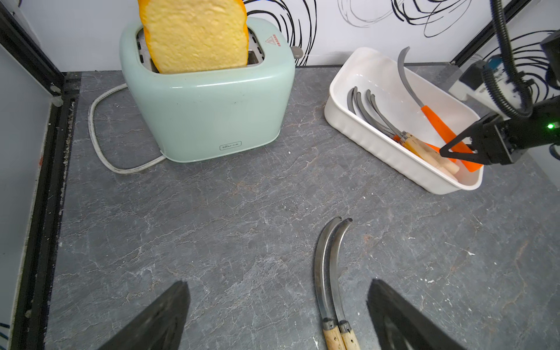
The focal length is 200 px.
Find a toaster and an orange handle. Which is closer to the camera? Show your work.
Toaster: pixel (213, 113), depth ≈ 26.8 cm
Orange handle: pixel (446, 133), depth ≈ 37.6 cm
Comparison: 26.8 < 37.6
Closer to the camera: toaster
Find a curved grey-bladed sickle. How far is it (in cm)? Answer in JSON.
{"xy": [321, 258], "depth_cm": 33.0}
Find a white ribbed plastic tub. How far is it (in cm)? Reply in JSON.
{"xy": [368, 71], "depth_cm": 53.5}
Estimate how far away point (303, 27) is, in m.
0.488
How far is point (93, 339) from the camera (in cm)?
24.3
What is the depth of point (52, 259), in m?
0.283
